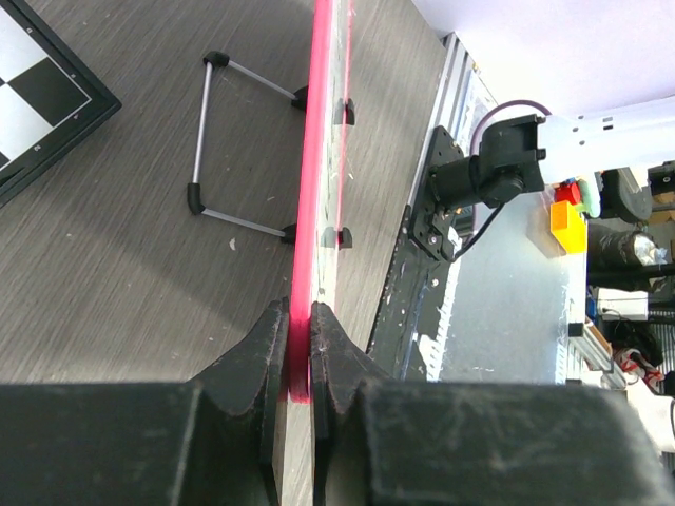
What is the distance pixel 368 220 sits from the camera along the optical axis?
1.745ft

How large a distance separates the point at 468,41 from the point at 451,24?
1.72 inches

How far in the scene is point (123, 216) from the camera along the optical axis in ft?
1.06

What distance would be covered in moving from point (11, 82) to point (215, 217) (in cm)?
16.9

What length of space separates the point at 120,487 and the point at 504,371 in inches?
29.30

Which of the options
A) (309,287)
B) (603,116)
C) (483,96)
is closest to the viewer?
(309,287)

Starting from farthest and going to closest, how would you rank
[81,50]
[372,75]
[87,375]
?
1. [372,75]
2. [81,50]
3. [87,375]

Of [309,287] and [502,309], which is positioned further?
[502,309]

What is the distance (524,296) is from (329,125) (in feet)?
2.36

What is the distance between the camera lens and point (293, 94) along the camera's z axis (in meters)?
0.47

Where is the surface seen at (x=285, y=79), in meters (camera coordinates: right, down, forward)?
(-0.055, -0.180, 0.469)

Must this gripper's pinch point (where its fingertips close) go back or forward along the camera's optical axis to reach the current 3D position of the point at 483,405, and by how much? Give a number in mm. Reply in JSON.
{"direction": "back", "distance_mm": 115}

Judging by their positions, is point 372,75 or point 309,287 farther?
point 372,75

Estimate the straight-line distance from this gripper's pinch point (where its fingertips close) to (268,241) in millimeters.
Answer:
277

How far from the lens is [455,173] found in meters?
0.60

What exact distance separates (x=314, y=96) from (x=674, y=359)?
410.6 centimetres

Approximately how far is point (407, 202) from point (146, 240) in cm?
35.5

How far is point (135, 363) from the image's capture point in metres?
0.31

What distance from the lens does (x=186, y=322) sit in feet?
1.14

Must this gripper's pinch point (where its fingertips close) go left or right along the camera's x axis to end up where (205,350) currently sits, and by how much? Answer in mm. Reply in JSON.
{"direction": "left", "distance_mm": 92}

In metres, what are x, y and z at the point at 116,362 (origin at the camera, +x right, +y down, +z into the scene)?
(-0.153, 0.076, 0.303)

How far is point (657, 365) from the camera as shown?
3486 mm

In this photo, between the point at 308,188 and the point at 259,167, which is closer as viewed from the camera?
the point at 308,188

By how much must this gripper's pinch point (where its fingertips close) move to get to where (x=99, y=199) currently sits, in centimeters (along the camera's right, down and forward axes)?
(-15.6, -5.7, 16.4)

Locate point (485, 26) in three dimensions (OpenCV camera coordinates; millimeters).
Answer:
(236, -363, 748)

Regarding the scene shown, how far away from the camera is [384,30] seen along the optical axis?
2.056 feet

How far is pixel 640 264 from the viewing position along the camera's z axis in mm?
3328
